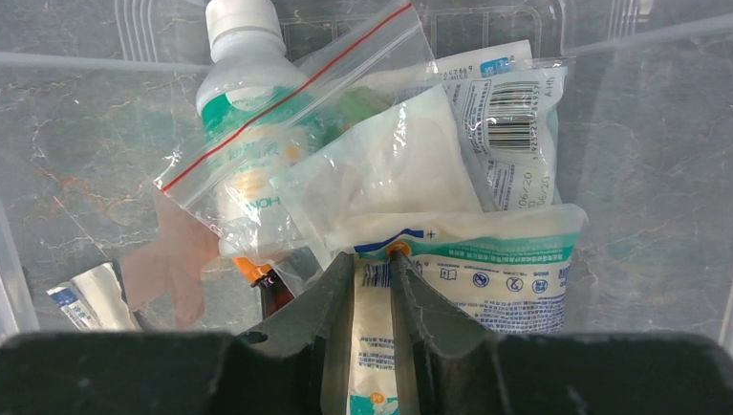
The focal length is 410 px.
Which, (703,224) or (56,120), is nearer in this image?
(703,224)

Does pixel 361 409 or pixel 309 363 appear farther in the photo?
pixel 361 409

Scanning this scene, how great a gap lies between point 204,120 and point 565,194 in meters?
0.158

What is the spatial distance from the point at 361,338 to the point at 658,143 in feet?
0.502

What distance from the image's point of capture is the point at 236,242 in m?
0.140

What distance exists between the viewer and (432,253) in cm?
14.3

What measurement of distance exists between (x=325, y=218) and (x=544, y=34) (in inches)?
4.82

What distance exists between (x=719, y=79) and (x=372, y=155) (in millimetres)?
152

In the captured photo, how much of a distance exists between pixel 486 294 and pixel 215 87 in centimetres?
12.1

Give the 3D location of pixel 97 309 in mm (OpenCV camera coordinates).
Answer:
(-156, 59, 240)

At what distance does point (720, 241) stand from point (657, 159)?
0.051 meters

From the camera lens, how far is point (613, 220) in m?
0.189

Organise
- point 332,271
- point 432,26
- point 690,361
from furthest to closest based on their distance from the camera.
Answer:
point 432,26 → point 332,271 → point 690,361

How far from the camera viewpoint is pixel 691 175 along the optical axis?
17.9 cm

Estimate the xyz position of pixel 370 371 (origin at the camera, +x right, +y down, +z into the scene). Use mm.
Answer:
(1, 60, 151)

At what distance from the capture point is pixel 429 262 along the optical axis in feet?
0.472

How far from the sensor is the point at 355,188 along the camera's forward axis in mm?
137

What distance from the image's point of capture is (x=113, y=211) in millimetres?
228

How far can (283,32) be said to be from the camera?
18.8cm

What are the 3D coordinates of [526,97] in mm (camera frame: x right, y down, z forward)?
(52, -36, 134)

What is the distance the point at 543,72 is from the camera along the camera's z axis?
0.435 feet

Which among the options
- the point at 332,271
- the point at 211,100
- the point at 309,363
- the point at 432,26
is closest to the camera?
the point at 309,363

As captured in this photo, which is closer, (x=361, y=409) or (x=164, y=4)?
(x=361, y=409)
